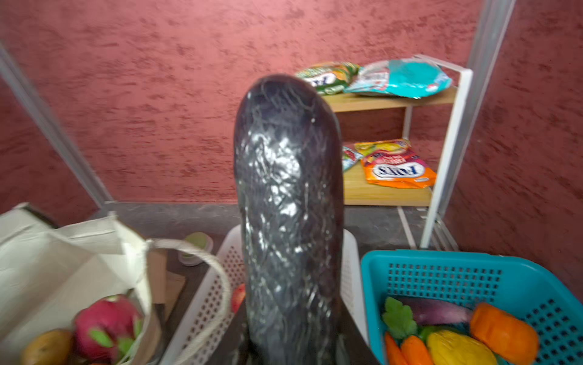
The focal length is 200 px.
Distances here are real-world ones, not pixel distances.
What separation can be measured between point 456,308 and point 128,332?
1.792ft

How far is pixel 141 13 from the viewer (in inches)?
18.30

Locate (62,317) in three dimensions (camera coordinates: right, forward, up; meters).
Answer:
(-0.404, 0.366, -0.235)

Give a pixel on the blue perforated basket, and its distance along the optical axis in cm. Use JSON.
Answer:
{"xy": [442, 277], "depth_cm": 34.6}

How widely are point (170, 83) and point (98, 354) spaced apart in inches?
21.33

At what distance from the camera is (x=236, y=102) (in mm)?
538

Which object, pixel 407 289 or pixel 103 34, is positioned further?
pixel 103 34

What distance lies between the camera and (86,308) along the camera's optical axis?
1.181ft

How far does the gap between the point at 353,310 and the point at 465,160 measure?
1.429 ft

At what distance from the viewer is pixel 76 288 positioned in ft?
1.233

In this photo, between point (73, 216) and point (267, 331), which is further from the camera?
point (73, 216)

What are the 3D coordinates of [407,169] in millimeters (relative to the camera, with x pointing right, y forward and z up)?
(239, 408, 14)

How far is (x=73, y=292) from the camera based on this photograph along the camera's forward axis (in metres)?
0.375

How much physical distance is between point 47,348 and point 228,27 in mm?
603

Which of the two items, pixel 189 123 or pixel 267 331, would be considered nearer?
pixel 267 331

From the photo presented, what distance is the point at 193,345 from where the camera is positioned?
0.305 m

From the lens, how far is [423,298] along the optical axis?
1.166ft

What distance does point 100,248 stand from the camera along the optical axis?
355 millimetres
